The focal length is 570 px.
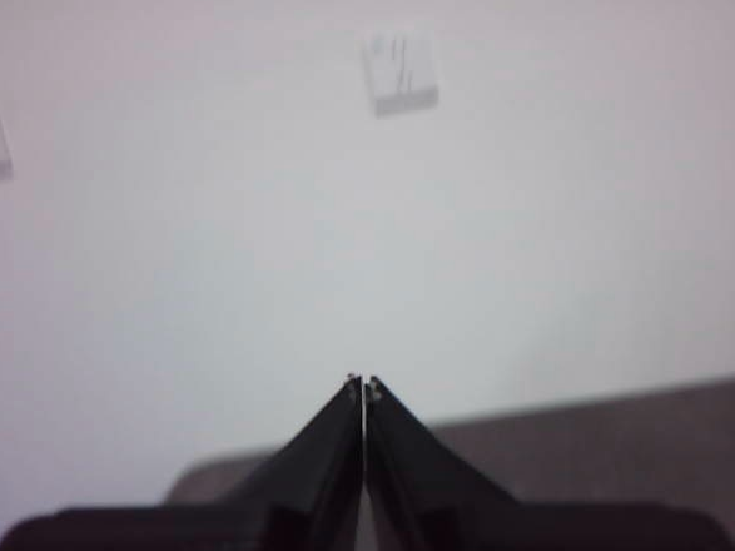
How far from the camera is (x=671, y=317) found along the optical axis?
0.786 meters

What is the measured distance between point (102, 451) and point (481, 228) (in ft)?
2.011

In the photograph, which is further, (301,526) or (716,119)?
(716,119)

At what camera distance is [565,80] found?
0.726 meters

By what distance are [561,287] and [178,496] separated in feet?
1.902

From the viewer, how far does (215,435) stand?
80.3cm

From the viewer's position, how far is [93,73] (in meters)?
0.708

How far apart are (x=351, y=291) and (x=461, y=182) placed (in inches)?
8.08

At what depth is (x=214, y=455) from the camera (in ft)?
2.654

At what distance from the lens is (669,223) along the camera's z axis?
76.2 cm

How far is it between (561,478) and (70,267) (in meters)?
0.668

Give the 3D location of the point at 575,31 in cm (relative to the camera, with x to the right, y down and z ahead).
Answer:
(25.9, -30.4, 71.7)

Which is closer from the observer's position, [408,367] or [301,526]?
[301,526]

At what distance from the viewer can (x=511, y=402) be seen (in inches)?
31.70

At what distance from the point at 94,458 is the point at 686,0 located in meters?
0.993

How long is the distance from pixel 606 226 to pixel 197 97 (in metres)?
0.556

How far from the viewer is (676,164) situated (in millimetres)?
749

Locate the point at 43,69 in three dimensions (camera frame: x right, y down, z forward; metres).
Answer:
(-0.400, -0.255, 0.705)

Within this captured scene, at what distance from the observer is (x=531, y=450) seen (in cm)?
72.0

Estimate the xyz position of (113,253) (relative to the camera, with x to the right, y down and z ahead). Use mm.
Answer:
(-335, -29, 750)
